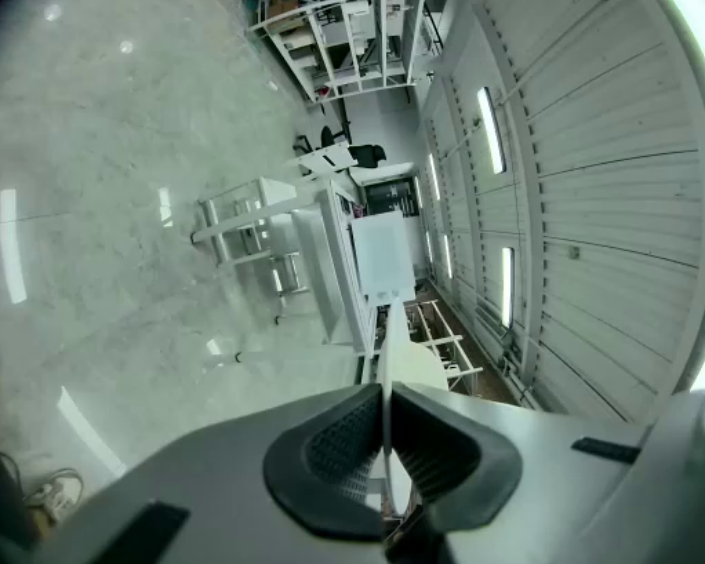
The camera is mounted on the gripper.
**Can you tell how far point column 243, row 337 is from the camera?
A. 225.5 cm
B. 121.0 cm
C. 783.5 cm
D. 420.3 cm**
B. 121.0 cm

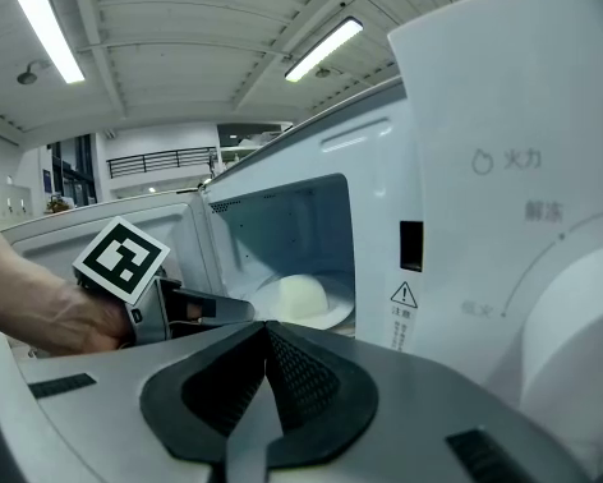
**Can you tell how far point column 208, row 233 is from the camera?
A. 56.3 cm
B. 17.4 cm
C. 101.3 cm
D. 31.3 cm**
D. 31.3 cm

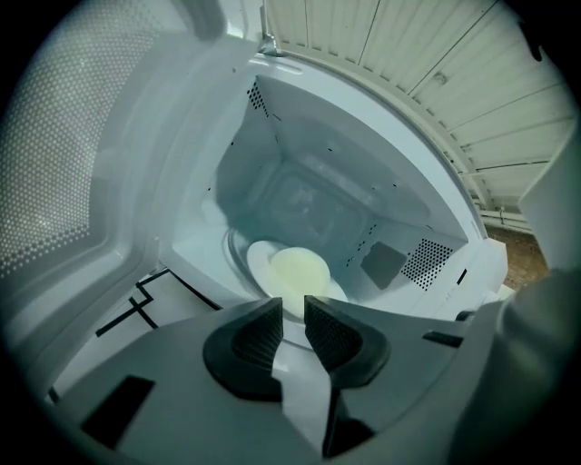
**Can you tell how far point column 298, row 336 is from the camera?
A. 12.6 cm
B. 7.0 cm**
A. 12.6 cm

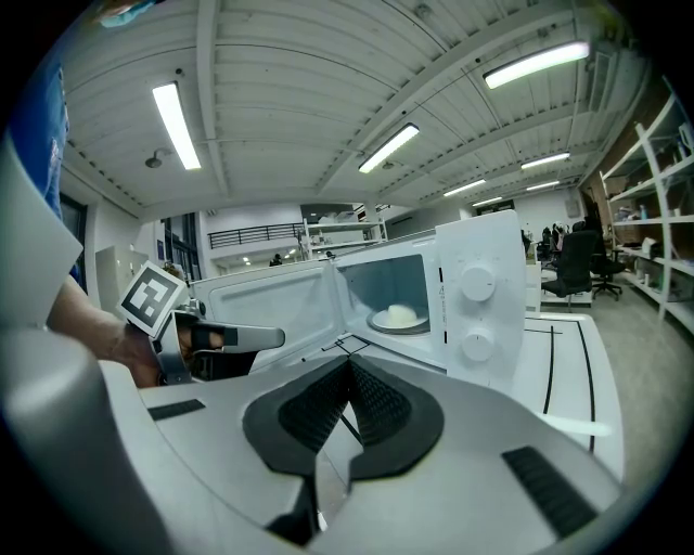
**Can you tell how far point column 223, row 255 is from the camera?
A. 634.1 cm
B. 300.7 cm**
A. 634.1 cm

